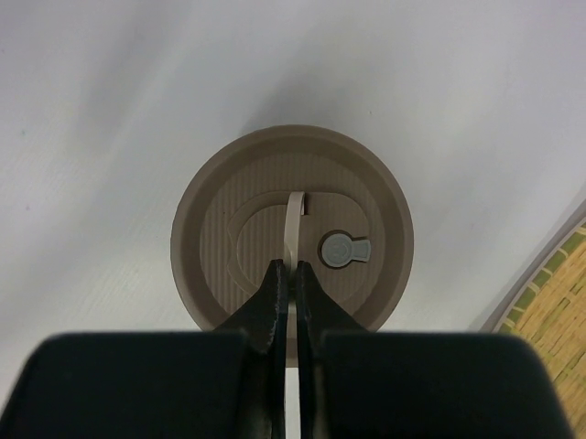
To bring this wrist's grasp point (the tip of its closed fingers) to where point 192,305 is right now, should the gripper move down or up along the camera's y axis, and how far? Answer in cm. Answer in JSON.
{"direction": "down", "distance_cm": 1.8}

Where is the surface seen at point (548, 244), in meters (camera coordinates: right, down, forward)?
(0.178, 0.015, 0.251)

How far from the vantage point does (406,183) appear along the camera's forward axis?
249mm

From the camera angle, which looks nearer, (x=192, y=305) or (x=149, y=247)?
(x=192, y=305)

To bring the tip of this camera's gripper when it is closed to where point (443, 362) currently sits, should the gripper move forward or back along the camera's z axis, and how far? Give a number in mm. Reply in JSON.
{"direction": "back", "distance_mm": 116}

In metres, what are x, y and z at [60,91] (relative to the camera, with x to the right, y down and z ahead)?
(-0.165, -0.093, 0.248)

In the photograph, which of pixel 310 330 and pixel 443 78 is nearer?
pixel 310 330

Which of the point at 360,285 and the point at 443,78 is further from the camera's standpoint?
the point at 443,78

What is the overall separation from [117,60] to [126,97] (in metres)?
0.026

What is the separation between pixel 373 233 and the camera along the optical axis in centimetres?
17.1

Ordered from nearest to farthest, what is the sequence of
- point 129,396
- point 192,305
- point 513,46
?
point 129,396, point 192,305, point 513,46

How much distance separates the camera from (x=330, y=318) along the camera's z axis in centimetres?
8.7

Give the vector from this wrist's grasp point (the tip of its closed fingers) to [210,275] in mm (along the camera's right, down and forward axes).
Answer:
(-40, 6, 24)

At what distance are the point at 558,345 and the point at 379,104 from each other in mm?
211

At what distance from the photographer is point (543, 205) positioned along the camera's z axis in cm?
24.8

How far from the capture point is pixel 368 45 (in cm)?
24.2

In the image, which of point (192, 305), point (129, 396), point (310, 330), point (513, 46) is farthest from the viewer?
point (513, 46)

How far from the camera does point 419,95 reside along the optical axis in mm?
244

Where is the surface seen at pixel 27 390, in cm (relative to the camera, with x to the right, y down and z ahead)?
(-2.4, 1.5, 3.1)

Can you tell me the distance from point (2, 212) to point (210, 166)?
195 mm

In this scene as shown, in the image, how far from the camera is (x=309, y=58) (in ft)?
0.798

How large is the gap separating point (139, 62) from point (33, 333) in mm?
212

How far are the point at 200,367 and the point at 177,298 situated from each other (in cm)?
24.2

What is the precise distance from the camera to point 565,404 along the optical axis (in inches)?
9.97

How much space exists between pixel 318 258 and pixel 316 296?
6.4 centimetres

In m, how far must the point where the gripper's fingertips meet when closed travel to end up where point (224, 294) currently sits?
0.043

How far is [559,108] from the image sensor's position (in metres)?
0.243
